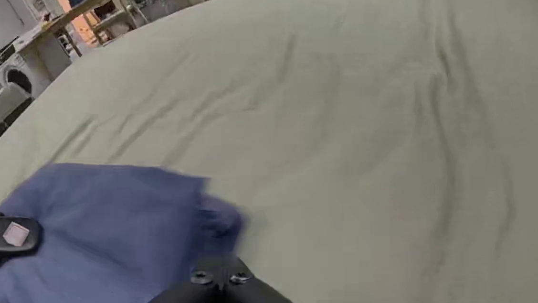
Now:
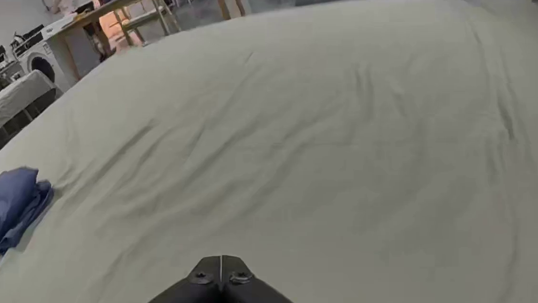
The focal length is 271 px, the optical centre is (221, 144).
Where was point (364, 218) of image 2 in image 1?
[258, 176]
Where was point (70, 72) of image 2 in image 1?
[45, 80]
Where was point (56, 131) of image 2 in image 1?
[21, 136]
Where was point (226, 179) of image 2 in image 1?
[140, 154]
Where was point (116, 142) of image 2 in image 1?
[64, 136]
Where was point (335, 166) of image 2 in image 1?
[238, 128]
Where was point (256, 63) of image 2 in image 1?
[192, 45]
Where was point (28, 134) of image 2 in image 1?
[0, 143]
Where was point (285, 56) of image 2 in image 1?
[220, 33]
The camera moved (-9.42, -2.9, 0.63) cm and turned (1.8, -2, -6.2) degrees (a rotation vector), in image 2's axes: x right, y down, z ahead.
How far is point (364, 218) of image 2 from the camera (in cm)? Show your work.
In image 1: (258, 176)
Lens distortion: too large to triangulate
Depth ≈ 21.7 cm
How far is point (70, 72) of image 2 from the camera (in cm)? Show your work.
In image 1: (45, 80)
Lens distortion: too large to triangulate
Depth ≈ 234.9 cm
